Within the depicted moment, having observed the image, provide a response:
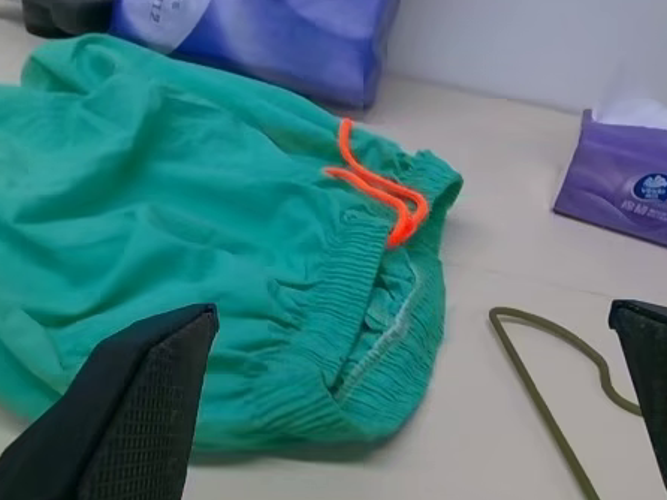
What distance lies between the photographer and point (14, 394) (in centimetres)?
19.6

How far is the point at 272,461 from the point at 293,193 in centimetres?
17.2

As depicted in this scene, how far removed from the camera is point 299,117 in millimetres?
402

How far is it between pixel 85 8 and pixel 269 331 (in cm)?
43.1

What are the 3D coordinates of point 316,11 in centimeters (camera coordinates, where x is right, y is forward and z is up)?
(-1.4, 50.6, 20.4)

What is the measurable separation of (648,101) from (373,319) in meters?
0.321

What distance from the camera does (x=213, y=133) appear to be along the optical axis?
1.226ft

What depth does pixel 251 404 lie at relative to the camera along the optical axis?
20.7 cm

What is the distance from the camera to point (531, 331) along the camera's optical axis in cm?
29.1

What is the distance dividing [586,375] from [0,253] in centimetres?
27.0

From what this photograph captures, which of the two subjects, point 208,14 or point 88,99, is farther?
point 208,14

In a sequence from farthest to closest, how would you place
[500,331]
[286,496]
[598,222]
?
[598,222] > [500,331] > [286,496]

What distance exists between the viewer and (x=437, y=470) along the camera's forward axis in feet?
0.675

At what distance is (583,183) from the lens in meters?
0.412

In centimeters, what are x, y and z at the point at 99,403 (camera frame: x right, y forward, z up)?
(-2.7, 6.8, -1.8)

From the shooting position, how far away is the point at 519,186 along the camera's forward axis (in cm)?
46.2

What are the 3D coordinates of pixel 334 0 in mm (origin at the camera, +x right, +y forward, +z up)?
(1, 504, 212)

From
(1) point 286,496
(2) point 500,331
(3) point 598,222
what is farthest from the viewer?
(3) point 598,222

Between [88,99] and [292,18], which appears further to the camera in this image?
[292,18]

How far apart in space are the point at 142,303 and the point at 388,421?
0.389 feet

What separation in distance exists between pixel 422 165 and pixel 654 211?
0.173 metres

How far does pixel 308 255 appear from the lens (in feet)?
1.019

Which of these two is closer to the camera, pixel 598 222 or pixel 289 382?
pixel 289 382
